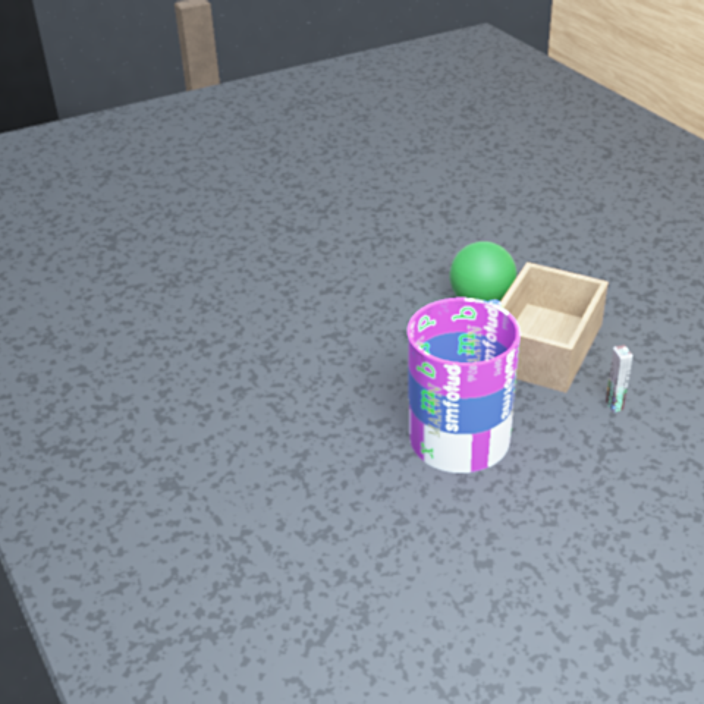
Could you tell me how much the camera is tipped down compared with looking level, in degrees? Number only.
38
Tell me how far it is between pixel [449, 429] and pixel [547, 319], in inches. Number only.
8
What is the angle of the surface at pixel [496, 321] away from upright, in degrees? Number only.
0
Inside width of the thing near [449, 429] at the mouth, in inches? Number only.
3
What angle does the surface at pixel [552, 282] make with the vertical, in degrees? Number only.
0
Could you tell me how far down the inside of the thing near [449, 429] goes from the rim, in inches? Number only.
4
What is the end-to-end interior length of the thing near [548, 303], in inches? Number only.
4
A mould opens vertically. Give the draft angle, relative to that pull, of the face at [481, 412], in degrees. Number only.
1
